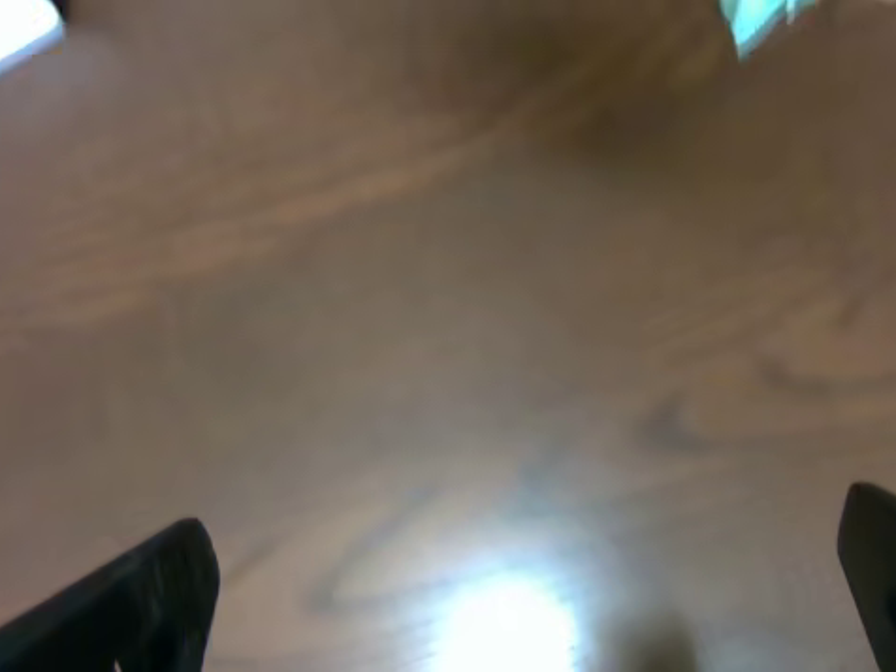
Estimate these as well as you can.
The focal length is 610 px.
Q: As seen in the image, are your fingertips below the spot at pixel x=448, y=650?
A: No.
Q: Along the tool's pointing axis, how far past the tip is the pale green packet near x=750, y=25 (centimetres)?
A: 34.4 cm from the fingertips.
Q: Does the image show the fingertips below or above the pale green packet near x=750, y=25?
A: In the image, the fingertips are below the pale green packet near x=750, y=25.
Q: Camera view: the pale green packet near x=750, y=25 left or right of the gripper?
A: Right, judging by the image.
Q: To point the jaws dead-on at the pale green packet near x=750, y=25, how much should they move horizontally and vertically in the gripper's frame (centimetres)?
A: Shift 14.5 cm right and 8.7 cm up.
